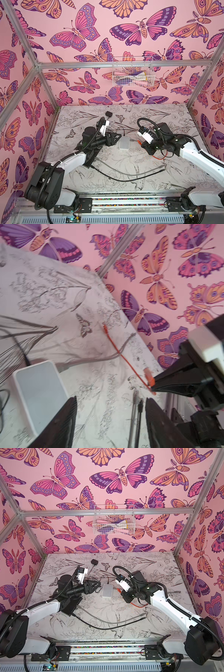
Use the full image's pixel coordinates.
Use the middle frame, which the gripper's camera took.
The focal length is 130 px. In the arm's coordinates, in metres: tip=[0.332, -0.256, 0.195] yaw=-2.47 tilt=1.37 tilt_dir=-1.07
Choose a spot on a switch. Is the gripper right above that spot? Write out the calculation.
Switch: at (42, 390)
Spot straight below the gripper: (28, 446)
Offset right in the picture ≈ -0.015 m (measured parallel to the ground, though from here the point appears right of the landing spot)
Offset up in the picture ≈ 0.066 m
Picture right, in the arm's axes = (cos(yaw), sin(yaw)) = (cos(-2.47), sin(-2.47)) = (-0.783, -0.622)
Picture up, in the arm's axes = (-sin(yaw), cos(yaw)) = (0.622, -0.783)
Move = offset right × picture right + offset up × picture up = -0.015 × (-0.783, -0.622) + 0.066 × (0.622, -0.783) = (0.053, -0.042) m
Target = tip + move = (0.332, -0.256) + (0.053, -0.042) = (0.385, -0.298) m
Length of the move = √(0.053² + (-0.042)²) = 0.068 m
Lined up (within 0.02 m)? 0.068 ≥ 0.02, so no
